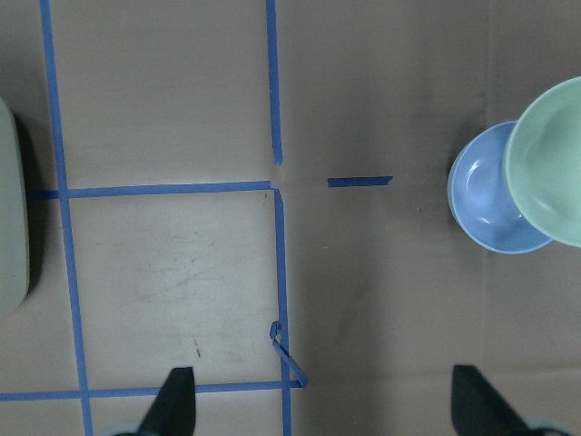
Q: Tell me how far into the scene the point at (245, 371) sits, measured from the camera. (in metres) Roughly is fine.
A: 0.50 m
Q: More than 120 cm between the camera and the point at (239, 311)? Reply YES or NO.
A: NO
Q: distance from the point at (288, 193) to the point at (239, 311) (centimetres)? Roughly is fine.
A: 15 cm
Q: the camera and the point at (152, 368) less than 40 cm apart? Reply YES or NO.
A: NO
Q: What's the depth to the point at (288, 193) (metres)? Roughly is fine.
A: 0.48 m
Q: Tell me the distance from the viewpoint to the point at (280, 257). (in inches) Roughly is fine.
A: 19 in
